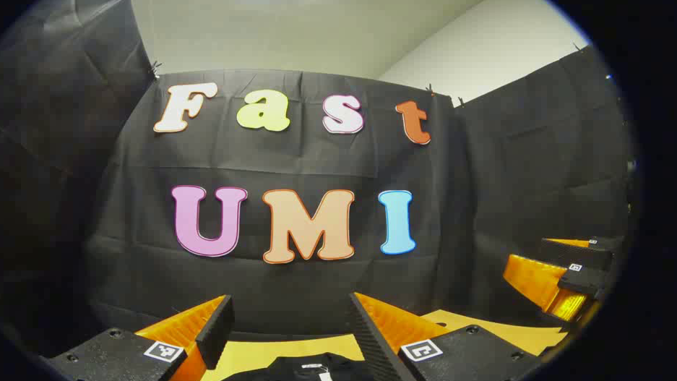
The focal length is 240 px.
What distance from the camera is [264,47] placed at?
1782 mm

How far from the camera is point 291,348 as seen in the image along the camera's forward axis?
1.774 ft

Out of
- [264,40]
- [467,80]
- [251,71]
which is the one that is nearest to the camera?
[251,71]

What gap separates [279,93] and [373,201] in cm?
67.3

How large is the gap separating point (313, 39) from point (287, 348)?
2.51 metres

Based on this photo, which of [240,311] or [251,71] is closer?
[240,311]

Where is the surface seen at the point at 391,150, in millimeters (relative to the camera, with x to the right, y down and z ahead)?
(232, -191, 943)

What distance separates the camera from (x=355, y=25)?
1564 millimetres

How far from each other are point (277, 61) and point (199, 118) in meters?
1.70

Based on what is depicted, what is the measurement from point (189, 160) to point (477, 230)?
4.070 feet

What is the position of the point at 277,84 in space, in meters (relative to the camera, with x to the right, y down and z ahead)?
(-0.264, -0.571, 0.945)

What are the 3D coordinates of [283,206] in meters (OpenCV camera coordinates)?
(-0.192, 0.064, 0.785)

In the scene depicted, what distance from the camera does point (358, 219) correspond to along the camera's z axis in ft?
2.79

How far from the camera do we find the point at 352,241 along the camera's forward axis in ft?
2.73

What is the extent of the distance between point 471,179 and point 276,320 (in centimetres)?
102.9

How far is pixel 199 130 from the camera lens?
0.80 meters

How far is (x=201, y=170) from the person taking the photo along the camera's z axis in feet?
2.48

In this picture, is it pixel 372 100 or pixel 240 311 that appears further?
pixel 372 100

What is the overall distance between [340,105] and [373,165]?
0.34 metres

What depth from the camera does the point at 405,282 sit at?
0.82 m

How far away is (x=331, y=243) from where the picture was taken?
2.640ft

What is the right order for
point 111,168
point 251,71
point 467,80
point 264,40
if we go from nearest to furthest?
point 111,168
point 251,71
point 467,80
point 264,40
